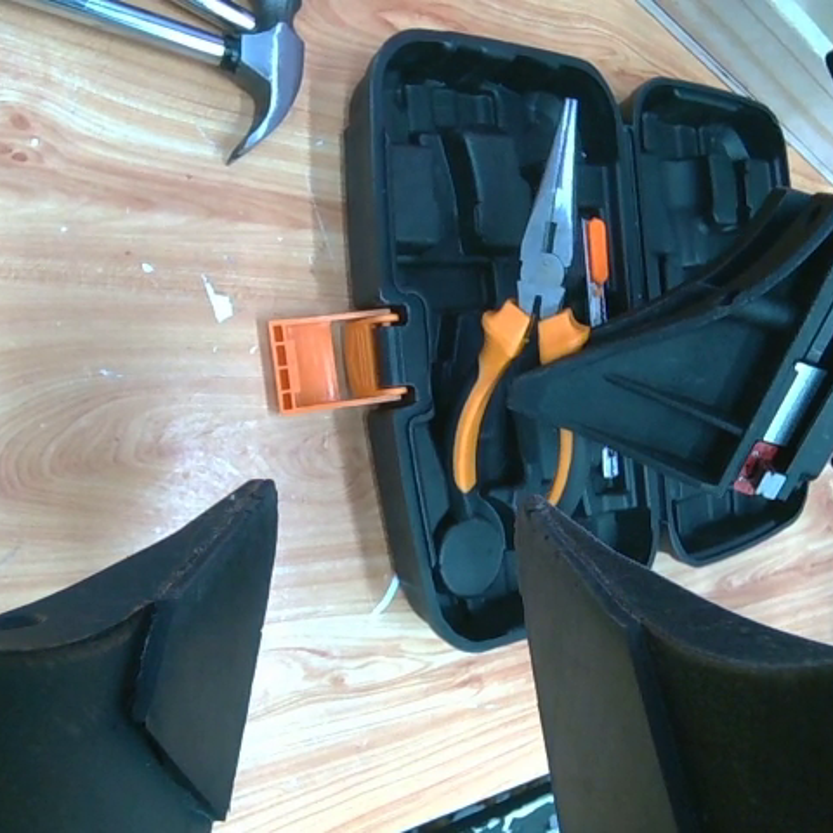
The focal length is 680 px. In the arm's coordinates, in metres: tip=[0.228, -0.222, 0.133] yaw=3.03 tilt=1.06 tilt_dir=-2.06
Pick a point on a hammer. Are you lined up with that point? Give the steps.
Hammer: at (257, 47)
Spot straight below the gripper: (216, 489)
Offset right in the image ≈ -0.002 m
Offset up in the image ≈ 0.159 m
Image right, in the arm's axes = (cos(yaw), sin(yaw)) = (cos(3.03), sin(3.03)) = (-0.994, 0.111)
Image up, in the arm's axes = (-sin(yaw), cos(yaw)) = (-0.111, -0.994)
Move = offset right × image right + offset up × image up = -0.002 × (-0.994, 0.111) + 0.159 × (-0.111, -0.994) = (-0.016, -0.158) m
New position = tip + move = (0.228, -0.222) + (-0.016, -0.158) = (0.212, -0.380) m
Distance to move = √((-0.016)² + (-0.158)²) = 0.159 m
Lined up (within 0.02 m)? 0.159 ≥ 0.02, so no
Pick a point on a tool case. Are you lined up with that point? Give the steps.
Tool case: at (453, 111)
Spot straight below the gripper: (216, 489)
Offset right in the image ≈ 0.096 m
Offset up in the image ≈ 0.172 m
Image right, in the arm's axes = (cos(yaw), sin(yaw)) = (cos(3.03), sin(3.03)) = (-0.994, 0.111)
Image up, in the arm's axes = (-sin(yaw), cos(yaw)) = (-0.111, -0.994)
Move = offset right × image right + offset up × image up = 0.096 × (-0.994, 0.111) + 0.172 × (-0.111, -0.994) = (-0.115, -0.160) m
New position = tip + move = (0.228, -0.222) + (-0.115, -0.160) = (0.113, -0.382) m
Distance to move = √((-0.115)² + (-0.160)²) = 0.197 m
Lined up (within 0.02 m)? 0.197 ≥ 0.02, so no
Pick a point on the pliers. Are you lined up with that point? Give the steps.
Pliers: at (550, 229)
Spot straight below the gripper: (216, 489)
Offset right in the image ≈ 0.091 m
Offset up in the image ≈ 0.096 m
Image right, in the arm's axes = (cos(yaw), sin(yaw)) = (cos(3.03), sin(3.03)) = (-0.994, 0.111)
Image up, in the arm's axes = (-sin(yaw), cos(yaw)) = (-0.111, -0.994)
Move = offset right × image right + offset up × image up = 0.091 × (-0.994, 0.111) + 0.096 × (-0.111, -0.994) = (-0.101, -0.085) m
New position = tip + move = (0.228, -0.222) + (-0.101, -0.085) = (0.127, -0.307) m
Distance to move = √((-0.101)² + (-0.085)²) = 0.132 m
Lined up (within 0.02 m)? 0.132 ≥ 0.02, so no
